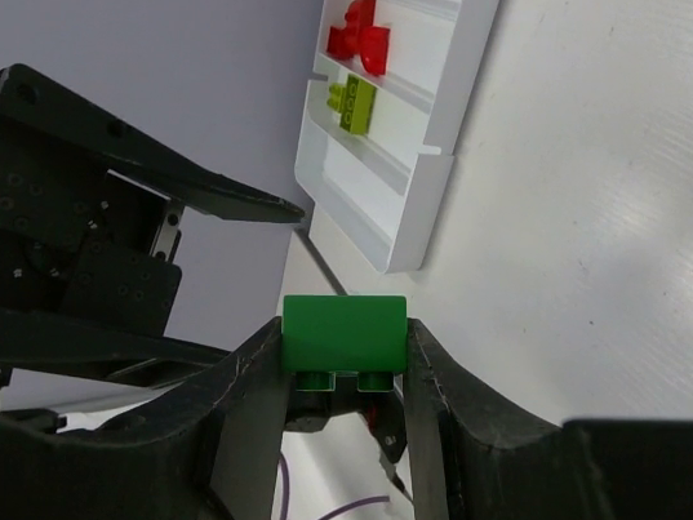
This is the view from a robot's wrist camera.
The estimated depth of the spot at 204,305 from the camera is 33 in.
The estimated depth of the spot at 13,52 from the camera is 22 in.
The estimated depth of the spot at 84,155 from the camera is 8 in.
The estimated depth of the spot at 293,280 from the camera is 33 in.
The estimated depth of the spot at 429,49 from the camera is 19 in.
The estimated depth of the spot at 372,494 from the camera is 26 in.
